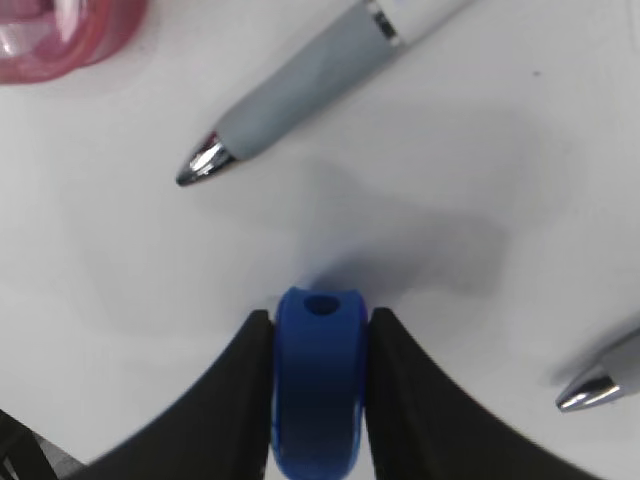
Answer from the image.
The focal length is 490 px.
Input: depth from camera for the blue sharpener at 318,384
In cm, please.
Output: It's 9.9 cm away.
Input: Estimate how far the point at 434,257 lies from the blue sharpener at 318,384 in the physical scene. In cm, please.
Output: Close to 4.3 cm.
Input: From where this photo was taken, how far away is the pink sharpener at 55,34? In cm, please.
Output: Looks like 9.0 cm.
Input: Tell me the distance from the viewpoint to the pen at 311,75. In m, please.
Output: The camera is 0.094 m from the pen at 311,75.
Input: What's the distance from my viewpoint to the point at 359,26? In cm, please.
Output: It's roughly 8.9 cm from the lens.
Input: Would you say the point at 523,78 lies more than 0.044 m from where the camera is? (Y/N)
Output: Y
